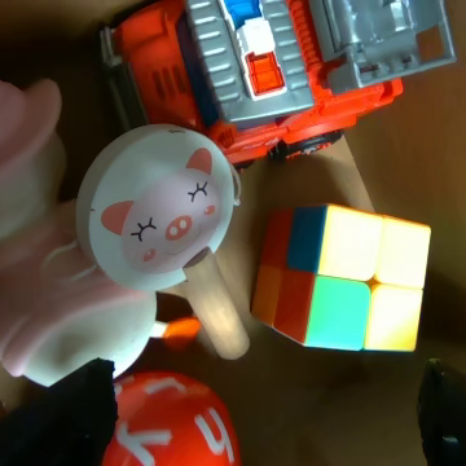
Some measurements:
What lateral offset do the fingertips have to make up to be aligned with the wooden stick @ 207,290 (millimetres)?
Answer:
23 millimeters left
Could you tell me the side and height adjustment to line the gripper up with the red toy truck @ 221,71 (millimetres)?
Answer:
10 millimeters left and 62 millimeters up
What distance separates the cube @ 339,284 from the camera (millimetres)?
Answer:
150 millimeters
Is the cube @ 339,284 left or right of the gripper, and by how much (millimetres)?
Answer:
28 millimeters right
Determine the axial distance between the fingertips and the red toy truck @ 221,71. Give it in millimetres.
Answer:
49 millimeters
With 60 millimeters more along my pointing direction, would I still be short of the wooden stick @ 207,290?
Answer:
yes
